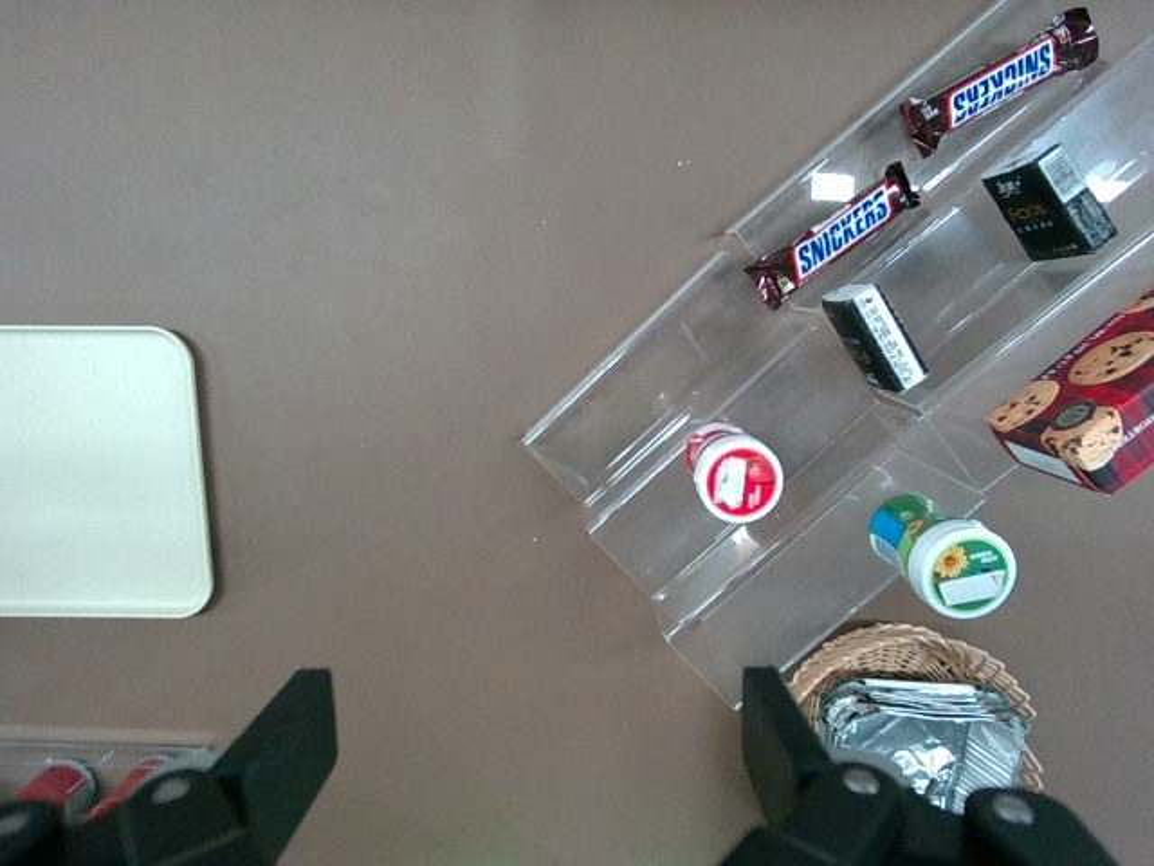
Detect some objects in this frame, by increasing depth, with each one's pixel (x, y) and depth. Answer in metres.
1. white green jar: [961, 569]; 0.370 m
2. small black box: [868, 325]; 0.429 m
3. brown candy bar: [779, 273]; 0.512 m
4. clear plastic bin: [727, 599]; 0.528 m
5. wicker basket: [907, 652]; 0.606 m

